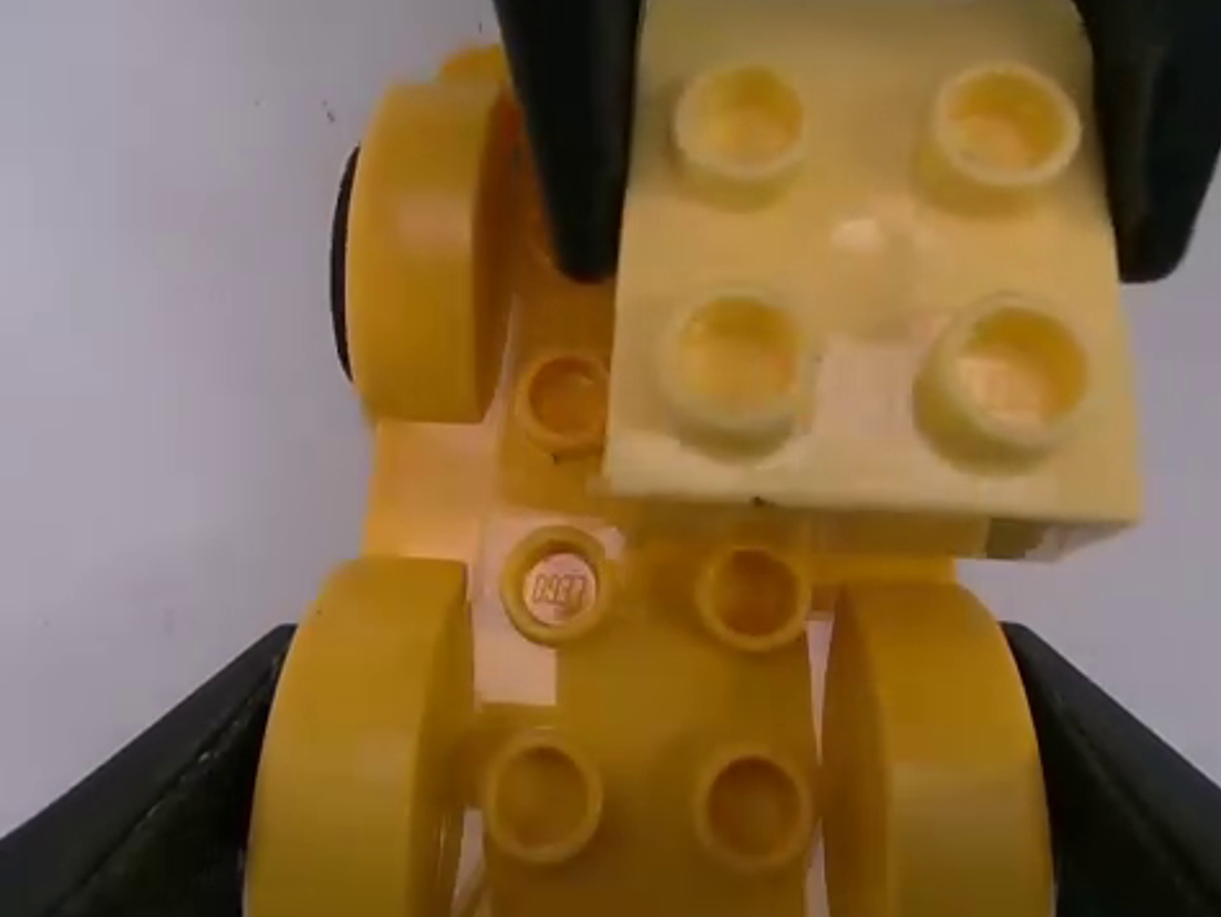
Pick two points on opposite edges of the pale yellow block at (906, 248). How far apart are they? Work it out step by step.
Actual span ≈ 3.2 cm
Edges: (625, 231), (1114, 261)
Span in pixels = sqrt((1114 - 625)^2 + (261 - 231)^2) = 490 px
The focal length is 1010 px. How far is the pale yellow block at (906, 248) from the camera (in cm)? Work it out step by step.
Depth = focal length * actual span / span in pixels = 1010 * 3.2 / 490 = 6.6 cm
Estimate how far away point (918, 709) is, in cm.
7.3
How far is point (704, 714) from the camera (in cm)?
7.4
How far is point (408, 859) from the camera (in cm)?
6.9
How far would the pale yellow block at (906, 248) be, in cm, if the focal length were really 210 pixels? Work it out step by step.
Depth = focal length * actual span / span in pixels = 210 * 3.2 / 490 = 1.4 cm
